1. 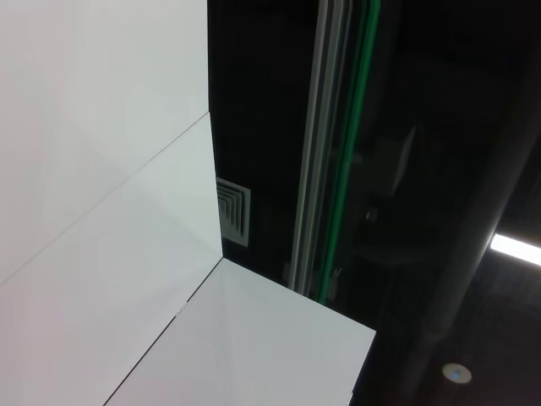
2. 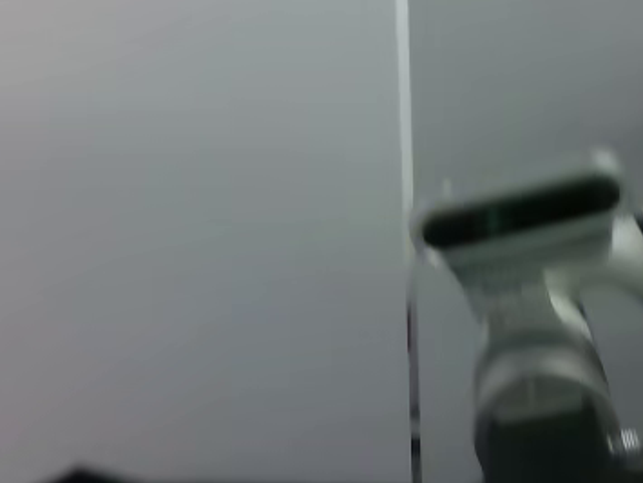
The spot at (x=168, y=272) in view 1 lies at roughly 1.00 m from the camera.
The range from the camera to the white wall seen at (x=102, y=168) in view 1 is 0.72 m.
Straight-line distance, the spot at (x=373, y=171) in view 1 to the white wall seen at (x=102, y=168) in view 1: 2.02 m.
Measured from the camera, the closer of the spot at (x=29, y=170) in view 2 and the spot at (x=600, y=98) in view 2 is the spot at (x=29, y=170) in view 2.
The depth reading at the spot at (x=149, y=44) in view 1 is 0.72 m.
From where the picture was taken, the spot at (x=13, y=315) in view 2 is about 0.94 m away.
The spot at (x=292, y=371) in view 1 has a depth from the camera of 1.03 m.
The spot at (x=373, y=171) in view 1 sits 2.58 m from the camera.
